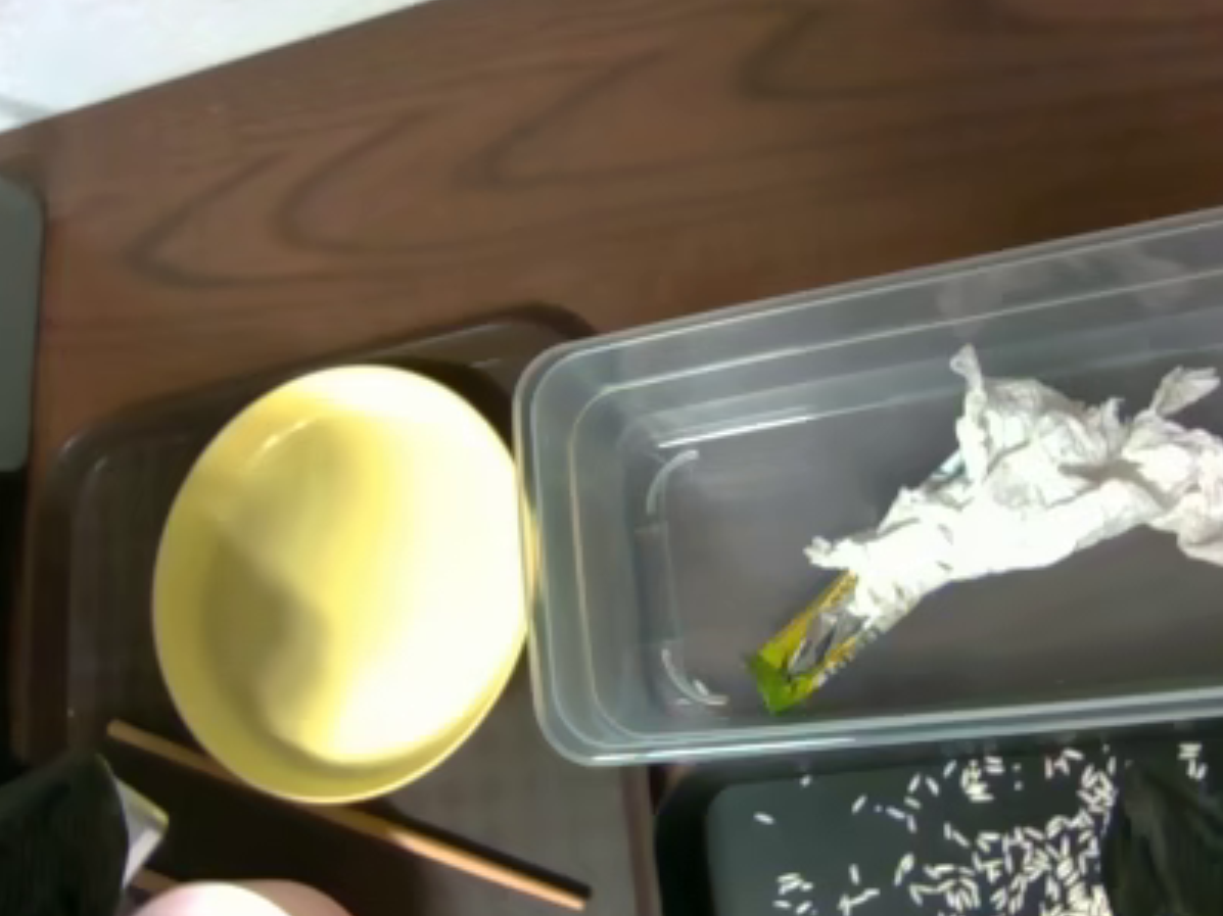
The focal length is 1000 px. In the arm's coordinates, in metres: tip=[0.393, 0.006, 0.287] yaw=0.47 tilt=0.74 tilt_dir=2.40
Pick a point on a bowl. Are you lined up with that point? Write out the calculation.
Bowl: pixel (341, 589)
Where the gripper would land if lowered vertically: (848, 766)
Offset right in the image ≈ -0.215 m
Offset up in the image ≈ 0.072 m
Image right, in the arm's axes = (cos(yaw), sin(yaw)) = (cos(0.47), sin(0.47)) = (0.892, 0.453)
Image up, in the arm's axes = (-sin(yaw), cos(yaw)) = (-0.453, 0.892)
Move = offset right × image right + offset up × image up = -0.215 × (0.892, 0.453) + 0.072 × (-0.453, 0.892) = (-0.224, -0.033) m
Target = tip + move = (0.393, 0.006) + (-0.224, -0.033) = (0.169, -0.027) m
Distance to move = √((-0.224)² + (-0.033)²) = 0.226 m
Lined up (within 0.02 m)? 0.226 ≥ 0.02, so no
